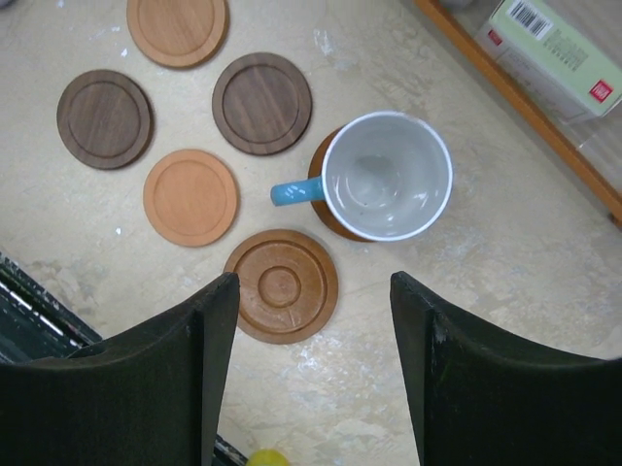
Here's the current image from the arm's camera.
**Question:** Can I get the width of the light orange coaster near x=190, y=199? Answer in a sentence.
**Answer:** The light orange coaster near x=190, y=199 has a width of 0.089 m.

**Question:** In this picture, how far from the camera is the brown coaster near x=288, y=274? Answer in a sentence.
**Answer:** From the viewpoint of this photo, the brown coaster near x=288, y=274 is 0.358 m away.

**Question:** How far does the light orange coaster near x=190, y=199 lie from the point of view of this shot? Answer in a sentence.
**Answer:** The z-distance from the camera to the light orange coaster near x=190, y=199 is 0.354 m.

